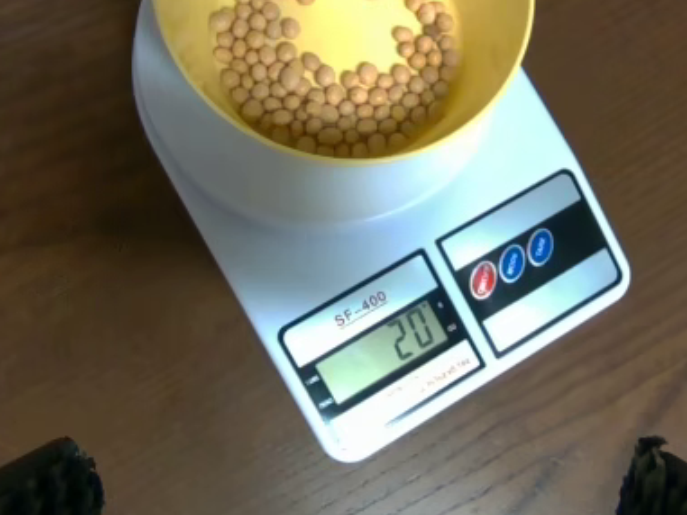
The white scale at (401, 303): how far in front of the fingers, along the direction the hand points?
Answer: Approx. 13.5 centimeters.
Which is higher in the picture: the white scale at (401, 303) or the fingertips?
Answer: The white scale at (401, 303).
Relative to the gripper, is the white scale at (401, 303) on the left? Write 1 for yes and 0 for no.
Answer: 0
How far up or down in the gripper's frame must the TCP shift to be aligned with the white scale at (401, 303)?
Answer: Down: 4.1 centimeters.
